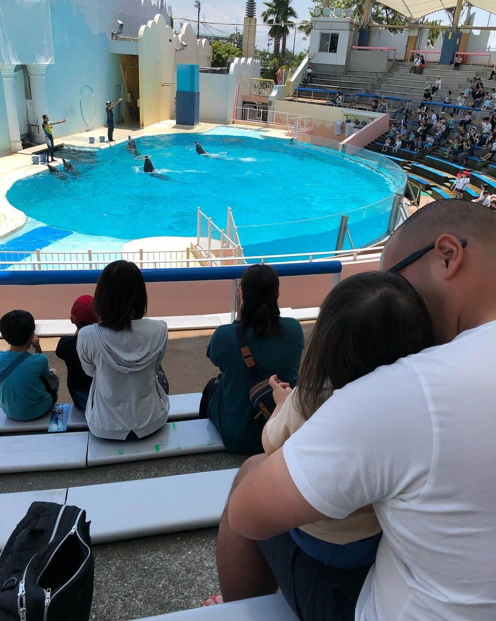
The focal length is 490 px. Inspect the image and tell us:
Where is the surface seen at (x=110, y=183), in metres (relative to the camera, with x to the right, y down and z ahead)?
(-3.92, -3.60, 13.81)

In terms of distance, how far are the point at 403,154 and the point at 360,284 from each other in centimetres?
1943

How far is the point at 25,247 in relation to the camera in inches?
361

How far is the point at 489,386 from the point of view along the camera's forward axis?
63 centimetres

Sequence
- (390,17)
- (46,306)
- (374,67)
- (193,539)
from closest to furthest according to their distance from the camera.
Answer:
(193,539)
(46,306)
(374,67)
(390,17)

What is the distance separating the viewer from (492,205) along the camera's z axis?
9477mm

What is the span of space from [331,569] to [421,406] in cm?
60

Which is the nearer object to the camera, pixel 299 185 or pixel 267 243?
pixel 267 243

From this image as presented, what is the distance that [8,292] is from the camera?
378 centimetres

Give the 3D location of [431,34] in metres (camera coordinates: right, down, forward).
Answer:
(14.43, -21.69, 38.16)

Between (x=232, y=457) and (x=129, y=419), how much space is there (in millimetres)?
447

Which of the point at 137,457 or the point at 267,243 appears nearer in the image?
the point at 137,457

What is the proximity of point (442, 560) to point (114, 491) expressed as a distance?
119 centimetres

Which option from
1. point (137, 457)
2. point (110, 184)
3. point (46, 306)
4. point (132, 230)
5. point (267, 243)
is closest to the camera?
point (137, 457)

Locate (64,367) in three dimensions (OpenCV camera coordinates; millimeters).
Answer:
(-1138, 355, 3010)

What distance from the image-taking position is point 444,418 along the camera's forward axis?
0.63 metres

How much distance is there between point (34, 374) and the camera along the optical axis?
2.12 meters

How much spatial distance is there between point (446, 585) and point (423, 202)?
12911mm

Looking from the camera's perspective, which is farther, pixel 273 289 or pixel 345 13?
pixel 345 13

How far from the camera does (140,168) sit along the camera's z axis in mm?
15211

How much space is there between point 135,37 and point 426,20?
1331 inches

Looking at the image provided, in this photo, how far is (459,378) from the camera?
2.10 feet

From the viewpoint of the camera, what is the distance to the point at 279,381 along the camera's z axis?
1.83 m
